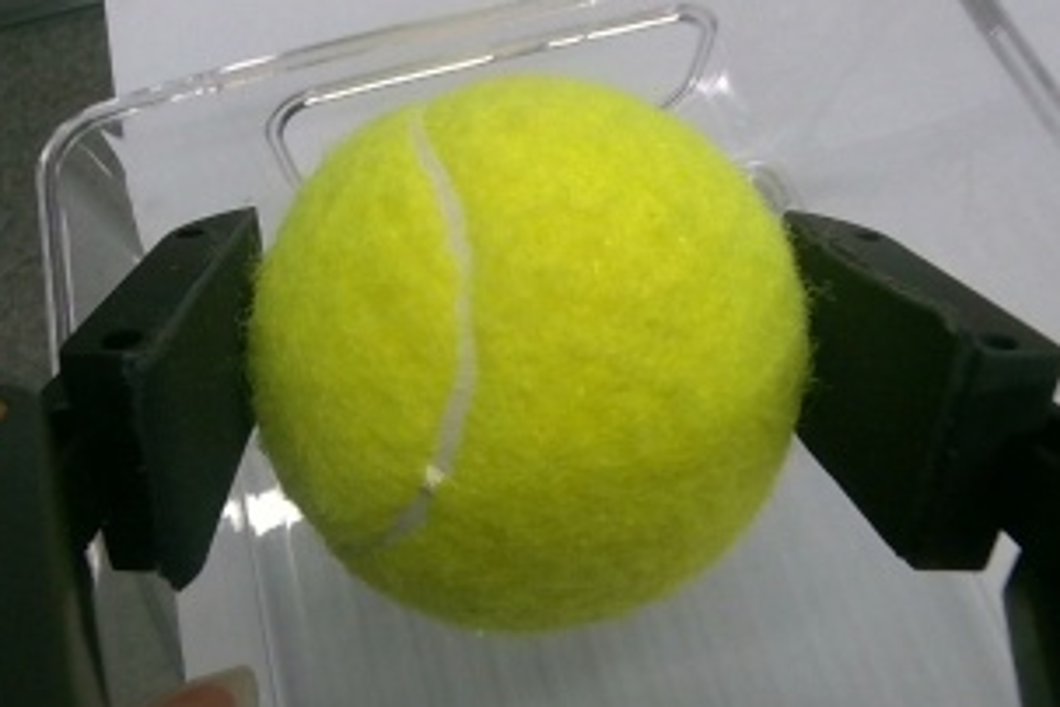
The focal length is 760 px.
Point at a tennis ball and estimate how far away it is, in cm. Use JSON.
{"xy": [526, 334], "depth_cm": 7.8}
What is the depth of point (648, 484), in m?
0.080
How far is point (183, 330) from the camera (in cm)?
8.2
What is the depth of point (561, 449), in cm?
7.8
